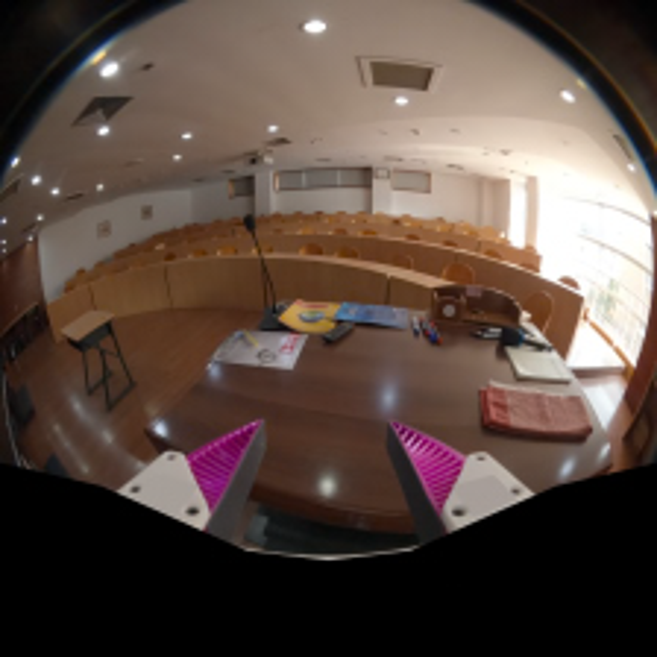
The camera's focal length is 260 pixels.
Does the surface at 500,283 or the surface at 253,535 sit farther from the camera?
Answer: The surface at 500,283, by depth.
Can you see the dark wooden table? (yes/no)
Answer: Yes.
